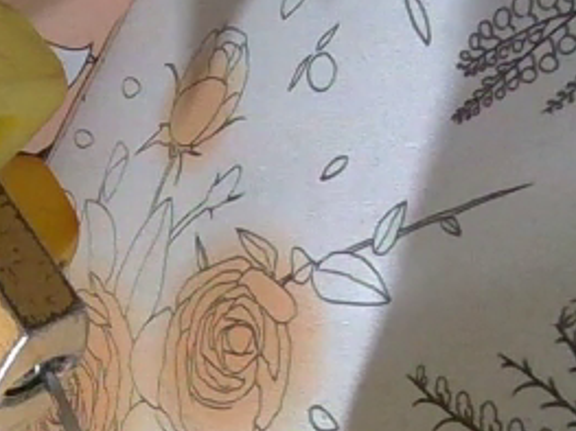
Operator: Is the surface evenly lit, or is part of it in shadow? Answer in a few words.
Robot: Part is in shadow
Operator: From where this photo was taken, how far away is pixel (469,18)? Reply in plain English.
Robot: 9.7 centimeters, roughly.
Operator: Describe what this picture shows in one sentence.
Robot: A pale surface printed with peach-tinted roses, leaves and dark sprigs is seen close up, with a brass-and-silver metal object and rounded yellow and orange shapes at the left edge.
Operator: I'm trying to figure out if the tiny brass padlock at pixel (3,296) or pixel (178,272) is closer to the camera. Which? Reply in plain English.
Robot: Should be the tiny brass padlock at pixel (3,296).
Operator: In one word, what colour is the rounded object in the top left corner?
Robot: Yellow
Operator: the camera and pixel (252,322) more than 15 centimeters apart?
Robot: No.
